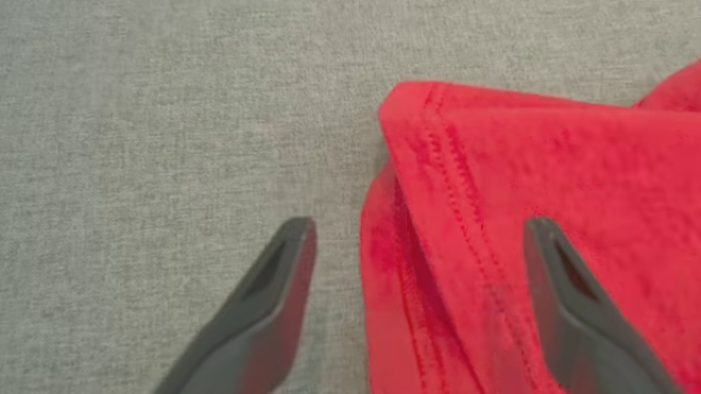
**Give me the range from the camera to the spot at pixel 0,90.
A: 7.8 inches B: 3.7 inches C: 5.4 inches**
A

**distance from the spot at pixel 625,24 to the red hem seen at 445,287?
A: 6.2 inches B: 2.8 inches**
A

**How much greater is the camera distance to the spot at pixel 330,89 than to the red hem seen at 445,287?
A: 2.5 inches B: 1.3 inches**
A

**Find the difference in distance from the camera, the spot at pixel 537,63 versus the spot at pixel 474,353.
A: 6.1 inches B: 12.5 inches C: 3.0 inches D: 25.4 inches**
C

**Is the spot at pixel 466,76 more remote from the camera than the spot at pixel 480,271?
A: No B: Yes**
B

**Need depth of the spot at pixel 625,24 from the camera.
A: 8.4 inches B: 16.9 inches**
A

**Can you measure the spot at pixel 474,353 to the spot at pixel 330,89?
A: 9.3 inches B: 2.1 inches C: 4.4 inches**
C

